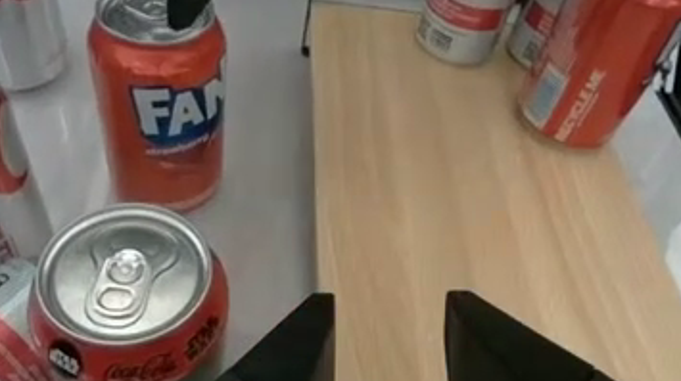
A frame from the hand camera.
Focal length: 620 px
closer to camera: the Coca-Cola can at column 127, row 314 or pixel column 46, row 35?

The Coca-Cola can at column 127, row 314.

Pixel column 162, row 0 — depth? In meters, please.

About 0.296 meters.

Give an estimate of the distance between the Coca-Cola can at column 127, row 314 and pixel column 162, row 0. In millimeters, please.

About 168 millimeters.

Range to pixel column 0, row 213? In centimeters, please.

About 26.6 centimeters.

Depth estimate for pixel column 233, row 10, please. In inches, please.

About 20.3 inches.

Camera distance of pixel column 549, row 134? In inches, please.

About 15.2 inches.

